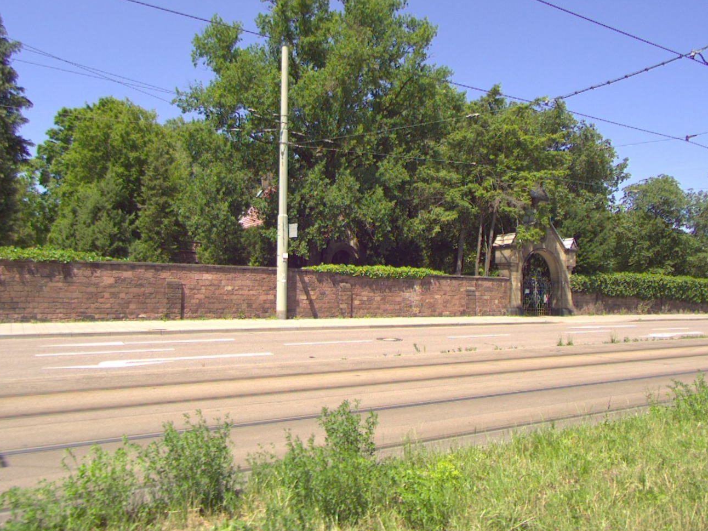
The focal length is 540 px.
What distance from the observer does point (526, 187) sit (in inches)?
1193

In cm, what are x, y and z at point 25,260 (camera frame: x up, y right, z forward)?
(17, -1052, 1664)

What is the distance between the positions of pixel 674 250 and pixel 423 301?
3785cm

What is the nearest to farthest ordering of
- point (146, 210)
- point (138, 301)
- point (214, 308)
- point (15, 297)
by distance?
1. point (15, 297)
2. point (138, 301)
3. point (214, 308)
4. point (146, 210)

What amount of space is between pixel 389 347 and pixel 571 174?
27242 mm

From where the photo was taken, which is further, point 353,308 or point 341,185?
point 341,185

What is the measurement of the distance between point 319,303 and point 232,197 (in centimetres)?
1145

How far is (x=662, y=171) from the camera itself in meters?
53.4

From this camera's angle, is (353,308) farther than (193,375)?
Yes

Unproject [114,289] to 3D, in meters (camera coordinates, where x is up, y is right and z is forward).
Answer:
(-0.80, -8.25, 18.09)

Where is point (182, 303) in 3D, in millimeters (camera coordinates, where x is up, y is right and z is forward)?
(-1361, -6317, 19380)

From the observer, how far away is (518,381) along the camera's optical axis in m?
8.97

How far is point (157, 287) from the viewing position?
18.9 meters

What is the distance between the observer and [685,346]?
15.6m

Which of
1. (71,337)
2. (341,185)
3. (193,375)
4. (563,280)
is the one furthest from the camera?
(563,280)

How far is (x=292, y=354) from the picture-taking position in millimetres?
11996

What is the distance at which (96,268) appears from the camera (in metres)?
17.8

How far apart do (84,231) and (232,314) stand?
49.7ft

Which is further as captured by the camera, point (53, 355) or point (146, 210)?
point (146, 210)

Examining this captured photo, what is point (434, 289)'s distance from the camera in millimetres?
26087

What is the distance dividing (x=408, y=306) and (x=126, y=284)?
12.5 m

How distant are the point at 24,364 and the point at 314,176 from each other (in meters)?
19.8

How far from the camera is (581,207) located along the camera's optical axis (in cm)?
3162
